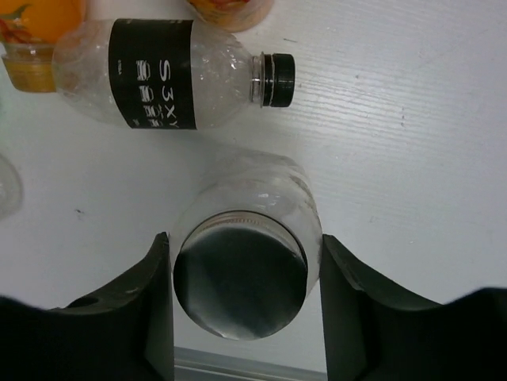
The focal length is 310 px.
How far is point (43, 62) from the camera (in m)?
0.179
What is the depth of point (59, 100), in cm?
22.0
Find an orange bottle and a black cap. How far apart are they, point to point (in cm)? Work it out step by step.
Orange bottle: at (32, 24), depth ≈ 16.3 cm
Black cap: at (279, 65), depth ≈ 18.0 cm
Difference across the image ≈ 13.2 cm
Depth difference = 18.0 − 16.3 = 1.7 cm
Straight-line distance = √(difference across the image² + depth difference²) = √(13.2² + 1.7²) = 13.3 cm
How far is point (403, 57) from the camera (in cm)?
20.7
